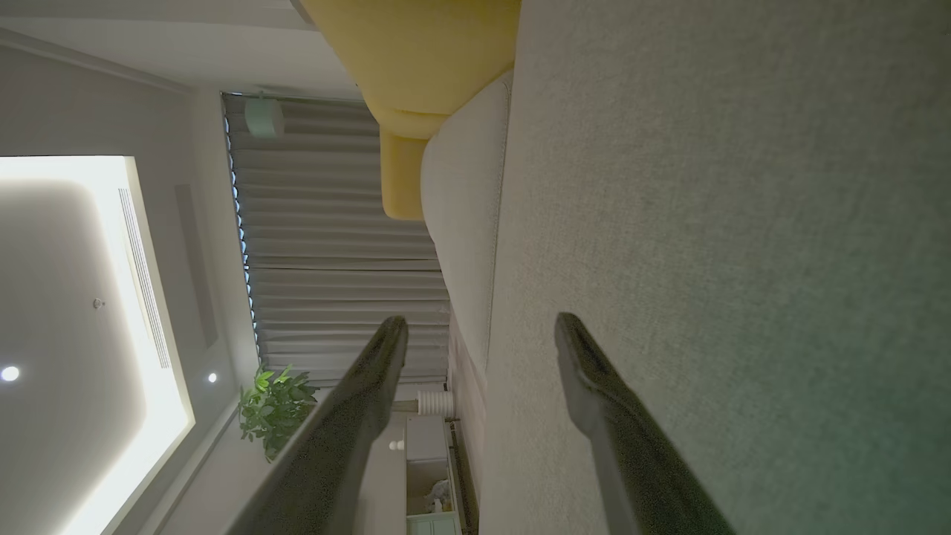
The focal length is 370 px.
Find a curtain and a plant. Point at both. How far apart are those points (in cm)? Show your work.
Curtain: at (341, 245), depth: about 360.5 cm
Plant: at (277, 406), depth: about 318.2 cm
Difference in the image plane: about 151.7 cm
Depth difference = 360.5 - 318.2 = 42.3 cm
Distance = sqrt(difference in the image plane^2 + depth difference^2) = sqrt(151.7^2 + 42.3^2) = 157.5 cm
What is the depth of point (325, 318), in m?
3.824
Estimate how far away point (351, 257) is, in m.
3.660
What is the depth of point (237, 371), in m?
3.879
